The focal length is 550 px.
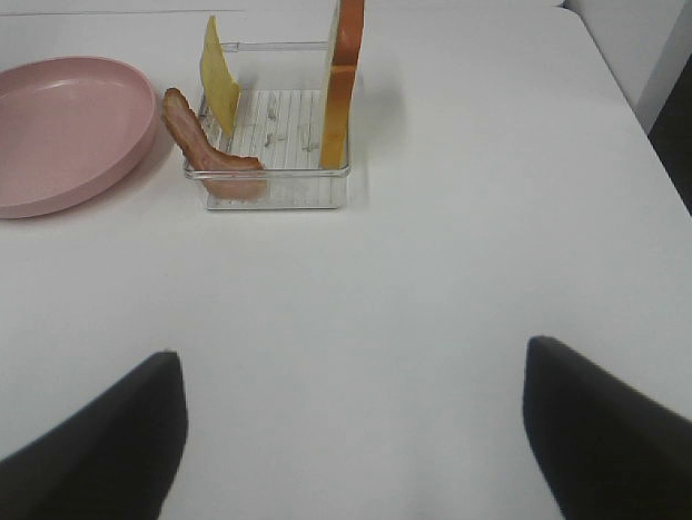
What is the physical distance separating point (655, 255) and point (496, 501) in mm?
237

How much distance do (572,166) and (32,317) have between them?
45.9cm

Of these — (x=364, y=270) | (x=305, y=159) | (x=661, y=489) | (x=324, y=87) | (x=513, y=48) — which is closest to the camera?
(x=661, y=489)

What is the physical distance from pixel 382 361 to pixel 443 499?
93 millimetres

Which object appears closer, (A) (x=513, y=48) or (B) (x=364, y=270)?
(B) (x=364, y=270)

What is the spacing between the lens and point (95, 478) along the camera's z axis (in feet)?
0.27

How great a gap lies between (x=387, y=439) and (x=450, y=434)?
39 millimetres

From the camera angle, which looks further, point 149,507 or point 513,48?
point 513,48

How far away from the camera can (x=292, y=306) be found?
0.41 meters

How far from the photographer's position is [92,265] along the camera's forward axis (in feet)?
1.45

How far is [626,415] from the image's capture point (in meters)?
0.09

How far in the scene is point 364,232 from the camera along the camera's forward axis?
45.7 cm

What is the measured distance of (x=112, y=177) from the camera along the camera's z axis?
475mm

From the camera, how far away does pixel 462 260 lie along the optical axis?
0.44 metres

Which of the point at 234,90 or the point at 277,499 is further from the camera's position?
the point at 234,90

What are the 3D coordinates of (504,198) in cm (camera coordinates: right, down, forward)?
(13.6, -5.3, 47.8)

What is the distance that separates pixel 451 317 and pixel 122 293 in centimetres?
24.6

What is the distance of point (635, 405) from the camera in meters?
0.09

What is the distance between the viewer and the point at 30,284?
431 millimetres

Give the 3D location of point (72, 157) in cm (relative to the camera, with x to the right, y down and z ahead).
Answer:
(-25.0, -9.4, 51.1)

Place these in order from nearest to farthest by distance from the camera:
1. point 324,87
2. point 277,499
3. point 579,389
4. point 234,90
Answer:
point 579,389 < point 277,499 < point 324,87 < point 234,90

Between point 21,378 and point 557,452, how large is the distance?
1.254ft

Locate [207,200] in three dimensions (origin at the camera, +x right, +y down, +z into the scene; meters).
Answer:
(-0.118, -0.050, 0.471)
